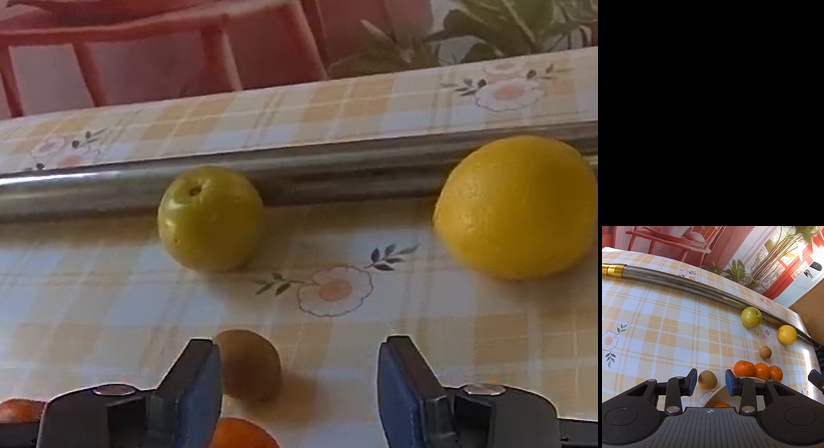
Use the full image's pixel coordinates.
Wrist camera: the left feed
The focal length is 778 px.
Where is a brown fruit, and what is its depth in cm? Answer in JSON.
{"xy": [248, 361], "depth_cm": 26.9}
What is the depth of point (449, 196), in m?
0.287
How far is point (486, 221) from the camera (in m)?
0.270
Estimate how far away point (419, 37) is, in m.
0.769
